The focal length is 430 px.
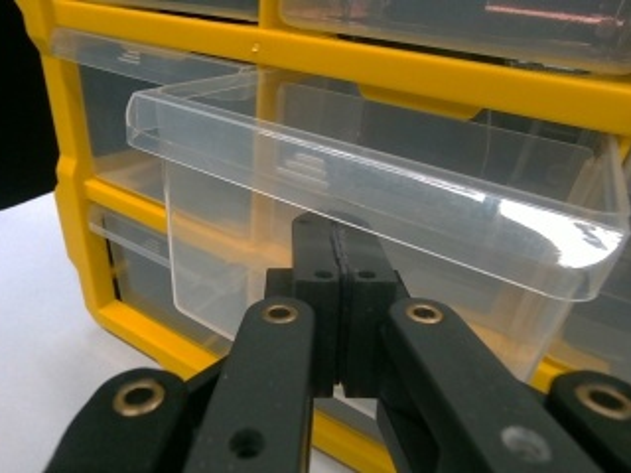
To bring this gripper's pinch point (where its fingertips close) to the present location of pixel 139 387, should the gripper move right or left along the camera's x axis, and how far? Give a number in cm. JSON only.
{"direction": "left", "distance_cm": 2.7}

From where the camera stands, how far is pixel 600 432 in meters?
0.054

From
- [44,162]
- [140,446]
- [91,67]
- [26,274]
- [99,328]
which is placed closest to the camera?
[140,446]

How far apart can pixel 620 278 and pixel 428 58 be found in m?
0.093

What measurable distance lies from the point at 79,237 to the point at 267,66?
17.6 cm

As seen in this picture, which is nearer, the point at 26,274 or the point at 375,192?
the point at 375,192

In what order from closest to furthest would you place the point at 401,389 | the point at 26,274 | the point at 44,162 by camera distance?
the point at 401,389
the point at 26,274
the point at 44,162

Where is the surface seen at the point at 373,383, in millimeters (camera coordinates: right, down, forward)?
(12, 30, 87)

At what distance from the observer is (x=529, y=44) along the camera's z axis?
0.125 m

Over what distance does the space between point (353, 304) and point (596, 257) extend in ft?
0.137

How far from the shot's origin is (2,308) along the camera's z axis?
31.1cm

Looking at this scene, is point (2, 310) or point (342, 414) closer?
point (342, 414)

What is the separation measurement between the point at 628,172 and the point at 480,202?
0.218ft

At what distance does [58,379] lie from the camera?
0.869 feet

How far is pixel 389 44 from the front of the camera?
0.147 m

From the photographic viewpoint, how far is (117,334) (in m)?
0.289

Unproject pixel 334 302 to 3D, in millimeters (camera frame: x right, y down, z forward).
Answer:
(4, 13, 84)

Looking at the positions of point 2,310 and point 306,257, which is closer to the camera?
point 306,257

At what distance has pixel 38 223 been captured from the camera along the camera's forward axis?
1.353ft

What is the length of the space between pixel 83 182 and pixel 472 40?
0.218 meters

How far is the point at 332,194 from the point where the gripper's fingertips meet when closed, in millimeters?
22

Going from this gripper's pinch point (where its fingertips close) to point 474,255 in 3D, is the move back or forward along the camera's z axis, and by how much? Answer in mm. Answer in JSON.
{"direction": "back", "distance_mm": 29}

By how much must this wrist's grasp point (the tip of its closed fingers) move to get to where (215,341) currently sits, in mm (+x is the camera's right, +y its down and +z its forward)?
(-64, 58, 146)

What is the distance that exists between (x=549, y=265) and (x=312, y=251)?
45 mm

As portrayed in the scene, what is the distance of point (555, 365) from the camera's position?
0.159 meters

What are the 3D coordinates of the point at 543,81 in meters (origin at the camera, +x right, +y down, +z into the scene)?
(0.064, -0.043, 0.123)

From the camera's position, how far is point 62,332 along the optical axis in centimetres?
29.9
